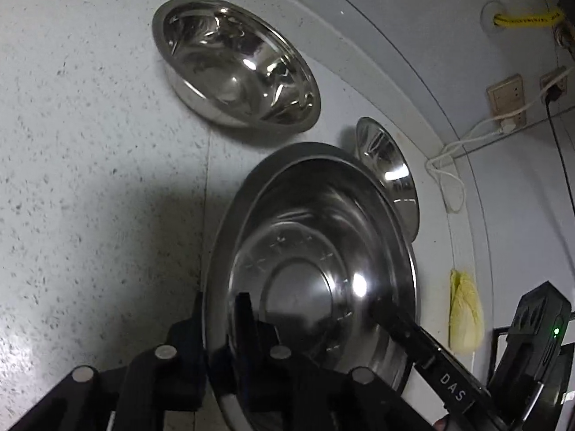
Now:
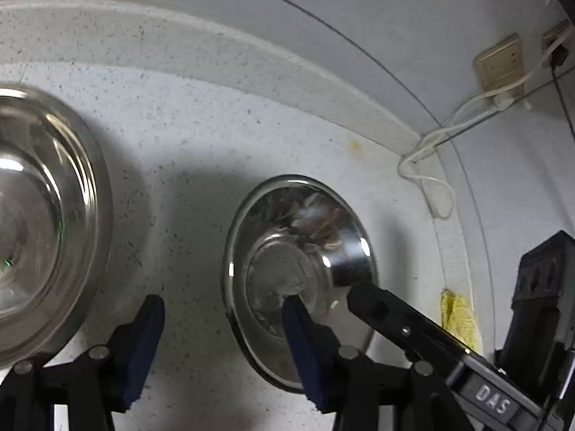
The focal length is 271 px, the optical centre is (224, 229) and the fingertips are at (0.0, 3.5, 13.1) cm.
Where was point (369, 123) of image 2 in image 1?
[411, 125]
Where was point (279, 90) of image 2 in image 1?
[361, 83]
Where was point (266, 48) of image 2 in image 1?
[360, 54]
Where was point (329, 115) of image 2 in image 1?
[387, 111]
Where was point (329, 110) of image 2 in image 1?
[388, 108]
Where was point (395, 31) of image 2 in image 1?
[434, 61]
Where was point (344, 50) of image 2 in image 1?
[402, 67]
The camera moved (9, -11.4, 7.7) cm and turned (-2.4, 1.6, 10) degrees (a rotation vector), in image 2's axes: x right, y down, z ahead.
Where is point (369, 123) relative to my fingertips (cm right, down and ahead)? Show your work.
Match in image 1: (411, 125)
Lens distortion: too large to triangulate
Depth by eye ≈ 26.4 cm
Right of the camera ≈ 16.8 cm
Down from the camera ≈ -12.3 cm
Offset = (right, down, depth) - fingertips = (16.8, -12.3, 26.4) - (0.0, 3.5, 13.1) = (16.8, -15.8, 13.3) cm
Would the fingertips close on that exact spot? no
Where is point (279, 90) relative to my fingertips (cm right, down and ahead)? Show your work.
Match in image 1: (361, 83)
Lens distortion: too large to triangulate
Depth by eye ≈ 20.5 cm
Right of the camera ≈ 4.6 cm
Down from the camera ≈ -11.8 cm
Offset = (right, down, depth) - fingertips = (4.6, -11.8, 20.5) - (0.0, 3.5, 13.1) = (4.6, -15.3, 7.4) cm
Would the fingertips close on that exact spot? no
